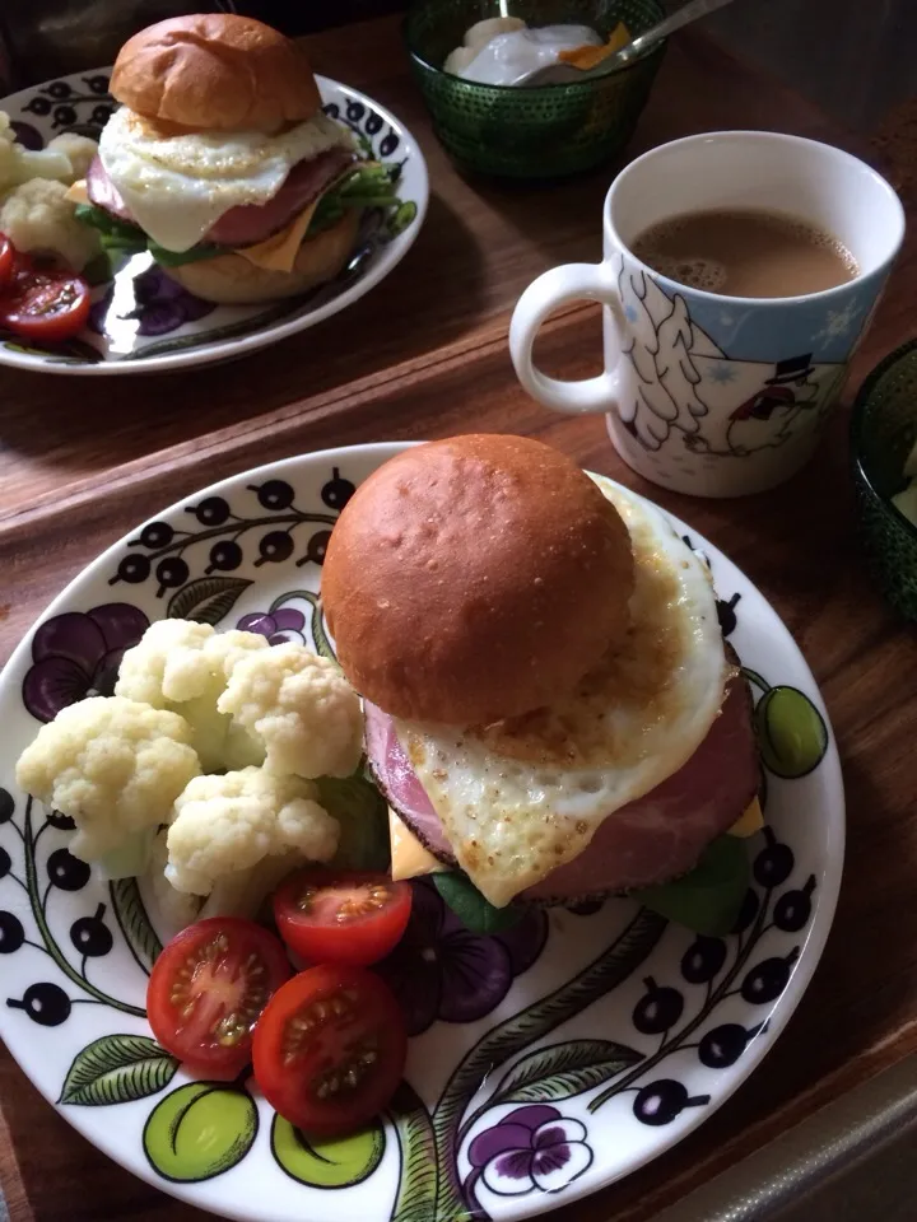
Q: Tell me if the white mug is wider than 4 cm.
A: yes
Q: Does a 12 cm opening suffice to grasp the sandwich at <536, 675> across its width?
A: yes
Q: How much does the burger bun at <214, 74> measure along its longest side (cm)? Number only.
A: 7.6
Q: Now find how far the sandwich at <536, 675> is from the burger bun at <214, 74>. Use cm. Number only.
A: 31.2
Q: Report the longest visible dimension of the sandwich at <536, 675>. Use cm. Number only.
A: 13.4
